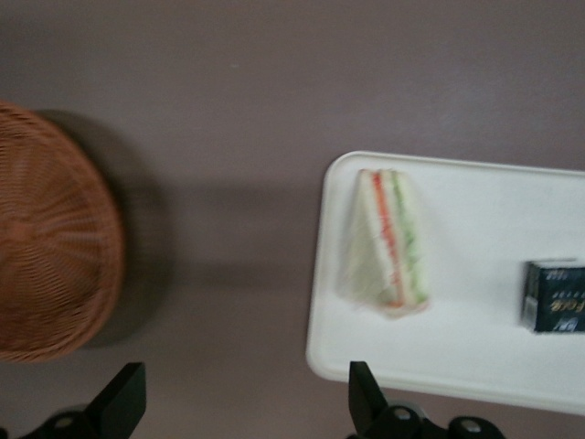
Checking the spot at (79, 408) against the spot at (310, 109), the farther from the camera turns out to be the spot at (79, 408).
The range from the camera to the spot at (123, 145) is 0.403 m.
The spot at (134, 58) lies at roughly 0.386 m from the camera.
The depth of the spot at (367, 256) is 0.382 m.
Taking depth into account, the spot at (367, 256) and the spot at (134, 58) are 0.333 m apart.
